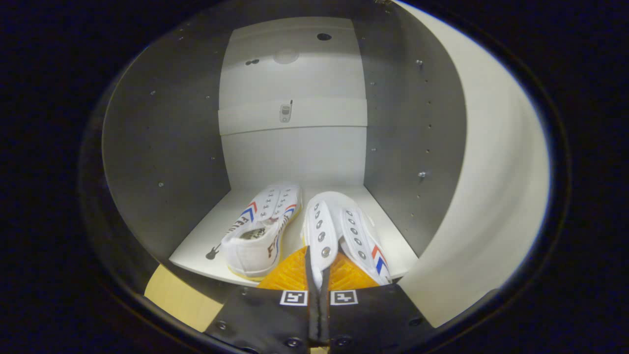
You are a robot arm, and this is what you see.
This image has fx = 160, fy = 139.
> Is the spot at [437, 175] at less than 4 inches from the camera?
No
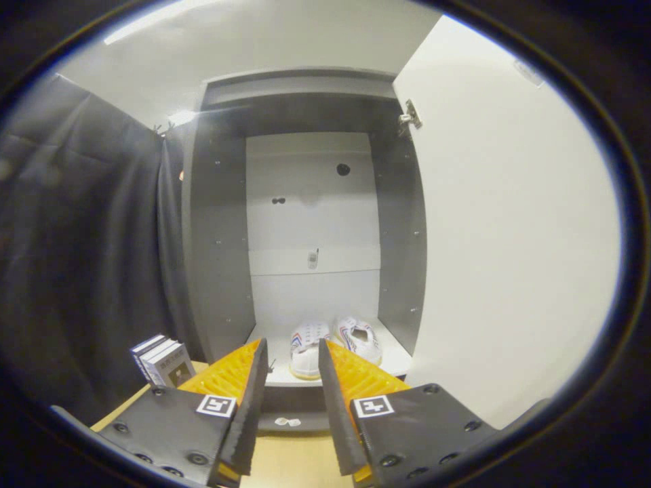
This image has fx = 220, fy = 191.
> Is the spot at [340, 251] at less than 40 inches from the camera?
Yes
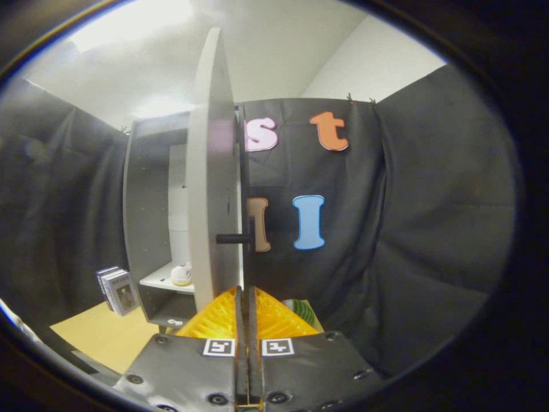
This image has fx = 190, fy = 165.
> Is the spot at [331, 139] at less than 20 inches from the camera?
No
